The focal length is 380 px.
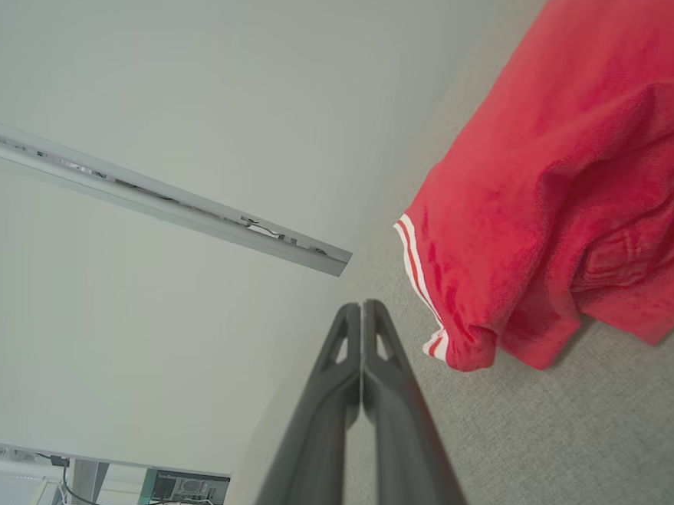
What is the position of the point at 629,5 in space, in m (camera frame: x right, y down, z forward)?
(0.134, -0.114, 0.167)

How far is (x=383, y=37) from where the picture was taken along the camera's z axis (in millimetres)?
620

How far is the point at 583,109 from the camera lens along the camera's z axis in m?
0.164

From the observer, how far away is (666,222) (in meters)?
0.148

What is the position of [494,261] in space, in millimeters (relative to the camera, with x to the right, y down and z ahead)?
(77, 4, 179)

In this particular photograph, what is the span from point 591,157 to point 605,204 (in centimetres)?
2.4

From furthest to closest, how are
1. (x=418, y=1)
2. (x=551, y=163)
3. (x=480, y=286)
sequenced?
(x=418, y=1) → (x=480, y=286) → (x=551, y=163)

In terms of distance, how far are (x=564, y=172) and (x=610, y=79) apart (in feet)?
0.166

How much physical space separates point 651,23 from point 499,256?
119 mm

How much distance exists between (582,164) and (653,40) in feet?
0.216

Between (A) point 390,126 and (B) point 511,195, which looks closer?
(B) point 511,195

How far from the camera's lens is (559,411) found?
0.165 meters

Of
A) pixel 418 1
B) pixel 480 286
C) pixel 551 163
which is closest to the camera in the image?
pixel 551 163

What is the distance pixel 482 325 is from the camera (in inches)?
7.00

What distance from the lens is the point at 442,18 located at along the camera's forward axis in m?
0.611

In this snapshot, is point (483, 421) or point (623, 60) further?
point (483, 421)

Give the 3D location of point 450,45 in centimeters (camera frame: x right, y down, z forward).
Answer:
(18.6, -34.0, 62.9)

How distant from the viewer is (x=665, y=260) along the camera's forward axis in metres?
0.154

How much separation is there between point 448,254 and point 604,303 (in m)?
0.081

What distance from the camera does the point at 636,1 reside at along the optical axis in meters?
0.164

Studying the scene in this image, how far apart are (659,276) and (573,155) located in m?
0.069

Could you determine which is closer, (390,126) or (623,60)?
(623,60)

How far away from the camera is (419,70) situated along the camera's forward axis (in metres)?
0.645
